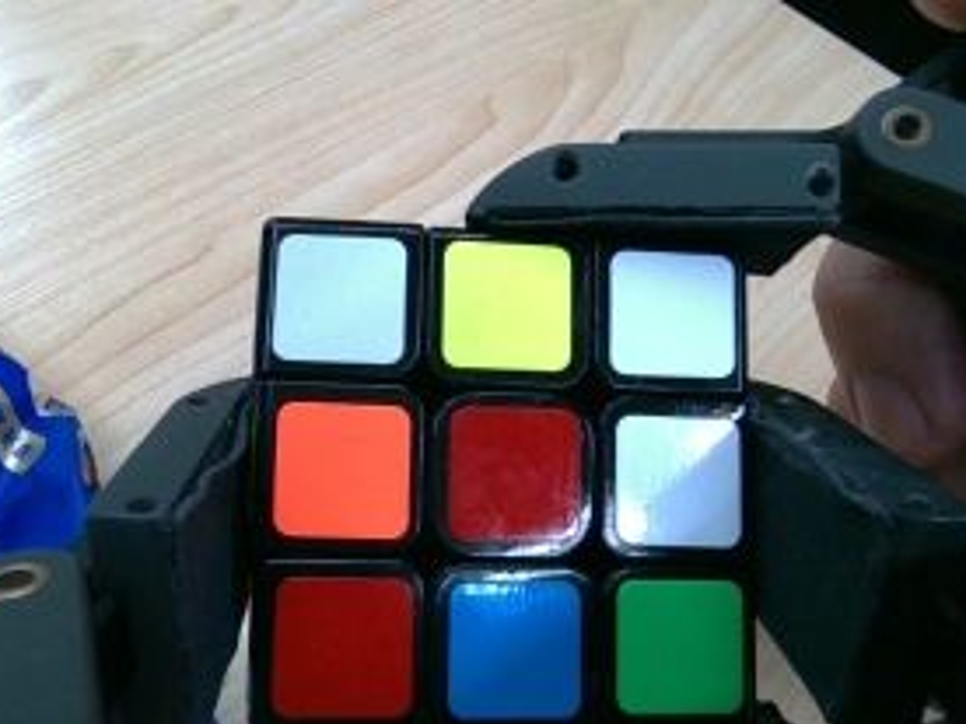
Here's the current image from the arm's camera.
the cube width estimate = 16mm
